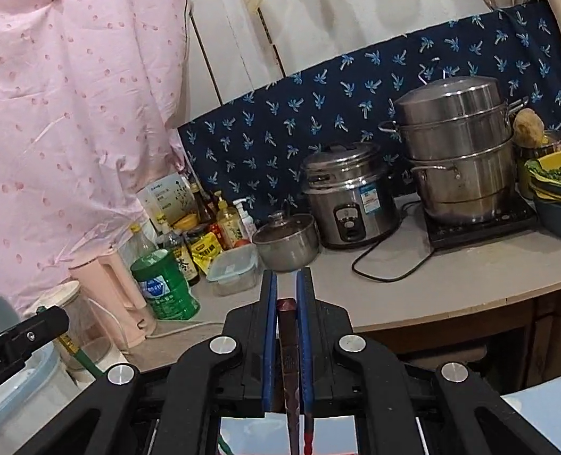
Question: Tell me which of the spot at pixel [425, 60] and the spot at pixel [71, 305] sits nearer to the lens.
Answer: spot at pixel [71, 305]

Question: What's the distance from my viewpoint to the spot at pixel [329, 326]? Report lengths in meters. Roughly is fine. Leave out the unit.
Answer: 0.09

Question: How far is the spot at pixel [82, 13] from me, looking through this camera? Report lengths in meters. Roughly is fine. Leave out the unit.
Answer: 0.79

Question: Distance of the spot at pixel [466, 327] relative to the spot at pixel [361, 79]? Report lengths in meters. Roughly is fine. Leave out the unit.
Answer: 0.78

